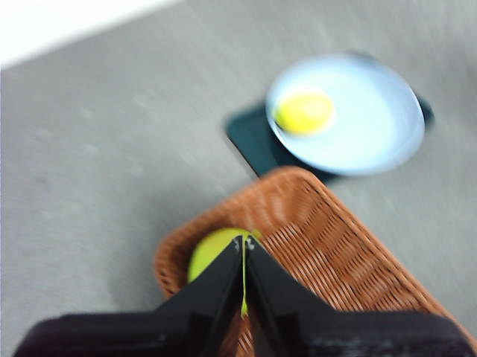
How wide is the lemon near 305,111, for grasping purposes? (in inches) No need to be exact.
2in
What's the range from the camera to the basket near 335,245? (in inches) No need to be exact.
14in
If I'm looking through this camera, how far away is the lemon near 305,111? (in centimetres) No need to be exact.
44cm
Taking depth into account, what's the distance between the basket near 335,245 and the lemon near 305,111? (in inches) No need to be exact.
7in
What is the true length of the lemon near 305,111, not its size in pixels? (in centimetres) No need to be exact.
8cm
